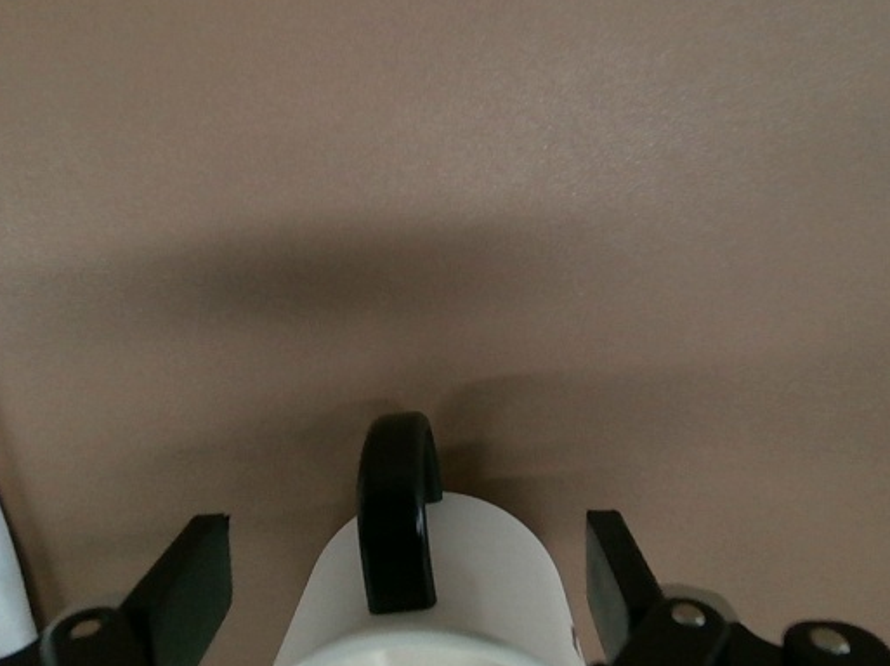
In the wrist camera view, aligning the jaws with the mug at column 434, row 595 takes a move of 7 mm to the right and 13 mm down.
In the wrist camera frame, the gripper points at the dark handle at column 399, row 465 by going up.
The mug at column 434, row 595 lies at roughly 159 mm from the camera.
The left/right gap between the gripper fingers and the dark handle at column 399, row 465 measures 2 mm to the left.
